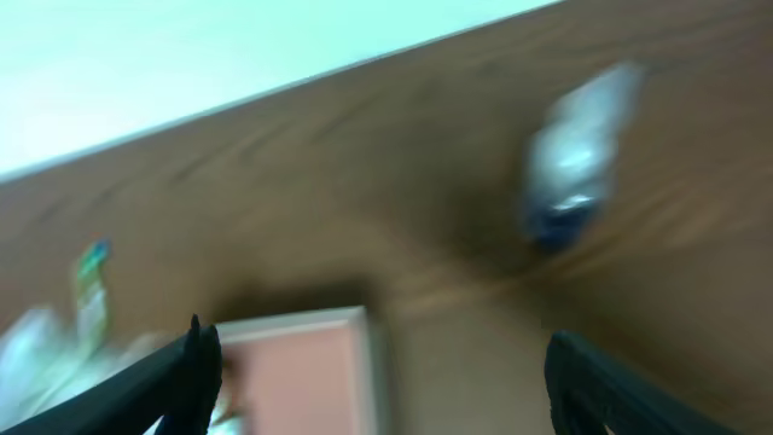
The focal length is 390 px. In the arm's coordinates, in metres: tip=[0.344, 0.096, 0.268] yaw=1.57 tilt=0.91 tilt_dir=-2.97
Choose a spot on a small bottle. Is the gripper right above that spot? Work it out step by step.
Small bottle: at (575, 144)
Where the gripper would land: (454, 397)
Gap right in the picture ≈ 0.105 m
Gap up in the picture ≈ 0.159 m
Picture right, in the arm's axes = (cos(yaw), sin(yaw)) = (cos(1.57), sin(1.57)) = (0.001, 1.000)
Picture up, in the arm's axes = (-sin(yaw), cos(yaw)) = (-1.000, 0.001)
Move = gap right × picture right + gap up × picture up = 0.105 × (0.001, 1.000) + 0.159 × (-1.000, 0.001) = (-0.159, 0.105) m
Goal = tip + move = (0.344, 0.096) + (-0.159, 0.105) = (0.185, 0.201) m
Length of the move = √((-0.159)² + 0.105²) = 0.191 m
Lined up (within 0.02 m)? 0.191 ≥ 0.02, so no
